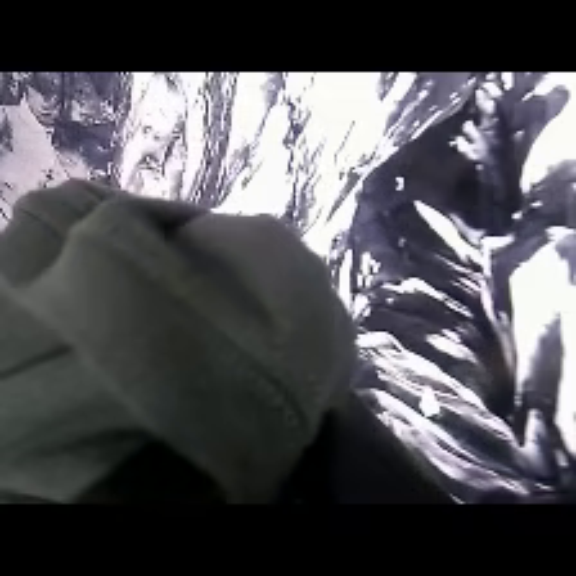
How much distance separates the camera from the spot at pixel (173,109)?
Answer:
27.4 cm
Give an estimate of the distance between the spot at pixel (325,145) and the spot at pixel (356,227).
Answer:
3.7 cm
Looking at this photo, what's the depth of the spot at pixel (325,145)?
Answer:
24.7 cm
